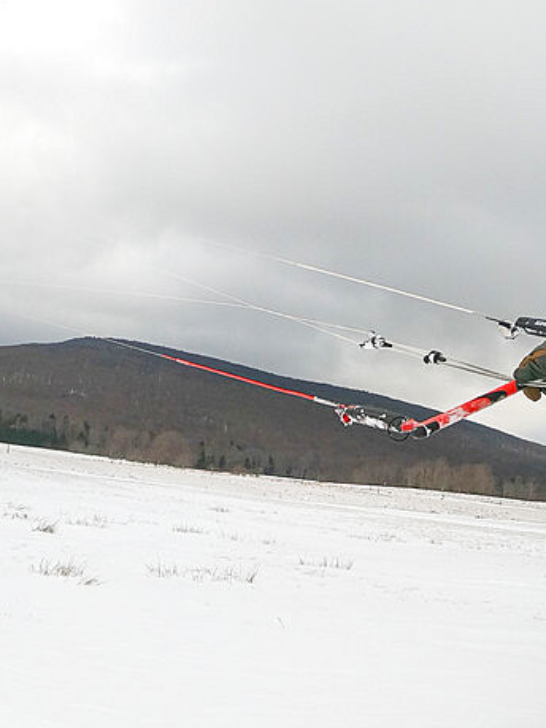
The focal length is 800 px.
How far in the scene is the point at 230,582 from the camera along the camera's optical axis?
7.97 meters

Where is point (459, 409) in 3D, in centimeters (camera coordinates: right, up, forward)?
(107, -26, 450)

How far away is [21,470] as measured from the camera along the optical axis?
1174 inches

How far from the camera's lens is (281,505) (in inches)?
1035

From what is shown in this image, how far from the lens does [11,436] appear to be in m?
69.3

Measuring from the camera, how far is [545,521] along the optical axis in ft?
121

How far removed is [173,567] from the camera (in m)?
8.65

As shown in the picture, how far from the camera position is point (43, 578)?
7.06m

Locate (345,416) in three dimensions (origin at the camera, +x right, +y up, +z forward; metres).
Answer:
(0.51, -0.37, 5.62)

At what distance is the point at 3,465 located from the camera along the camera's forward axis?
31.7m

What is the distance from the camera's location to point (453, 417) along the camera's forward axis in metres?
4.49

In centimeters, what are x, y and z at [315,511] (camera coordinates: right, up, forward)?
(131, -467, 2487)
